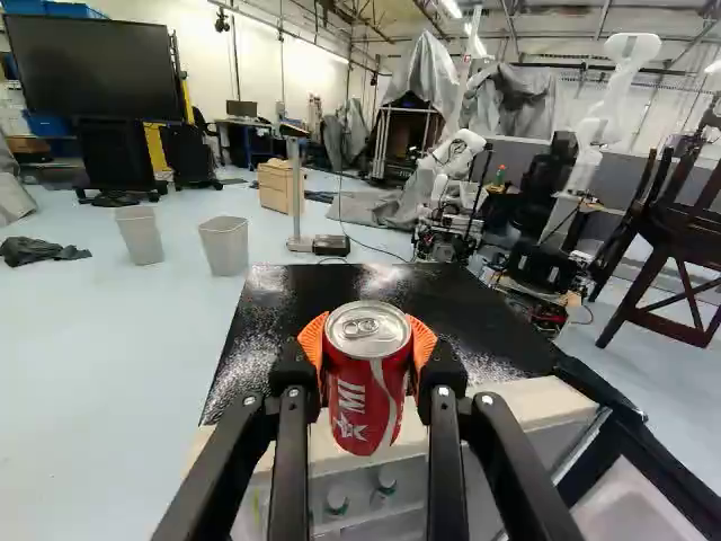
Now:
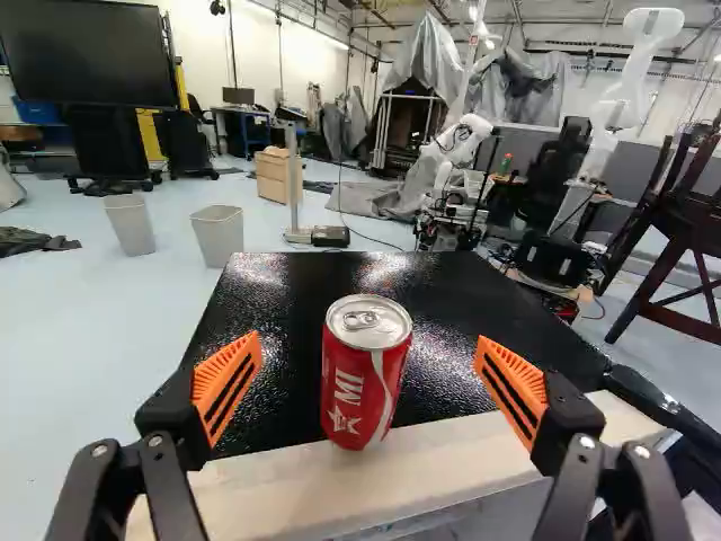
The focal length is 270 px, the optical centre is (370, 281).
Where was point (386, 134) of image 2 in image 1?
[386, 145]
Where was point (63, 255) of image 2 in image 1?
[75, 264]
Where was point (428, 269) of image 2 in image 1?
[418, 279]
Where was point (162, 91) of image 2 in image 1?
[169, 106]
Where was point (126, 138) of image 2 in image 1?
[134, 150]
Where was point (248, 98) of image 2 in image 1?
[251, 111]
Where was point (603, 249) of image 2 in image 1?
[589, 257]
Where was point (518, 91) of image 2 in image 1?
[512, 105]
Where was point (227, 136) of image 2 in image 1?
[230, 148]
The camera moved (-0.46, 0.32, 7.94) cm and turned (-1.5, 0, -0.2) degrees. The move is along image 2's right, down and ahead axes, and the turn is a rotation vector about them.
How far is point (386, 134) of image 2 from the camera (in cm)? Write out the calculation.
Match in image 1: (386, 145)
Lens distortion: small
Corrected for the turn = (386, 145) rotated by (1.5, 0, 0.2) degrees = (387, 136)
Parallax in y = 136 - 134 = 2 px, too small to triangulate
Estimated depth ≈ 504.1 cm
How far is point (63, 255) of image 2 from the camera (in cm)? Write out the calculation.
Match in image 1: (75, 264)
Lens distortion: too large to triangulate
Estimated depth ≈ 189.6 cm
